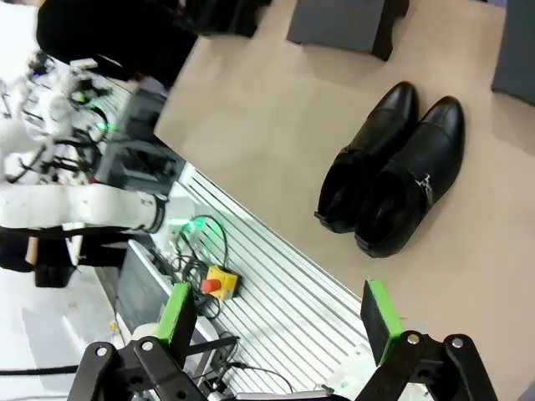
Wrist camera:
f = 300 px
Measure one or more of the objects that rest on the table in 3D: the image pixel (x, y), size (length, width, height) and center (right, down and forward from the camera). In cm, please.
- black leather shoe: [415, 179]; [25.7, 7.7, 9.9]; [21.7, -3.7, 38.6] cm

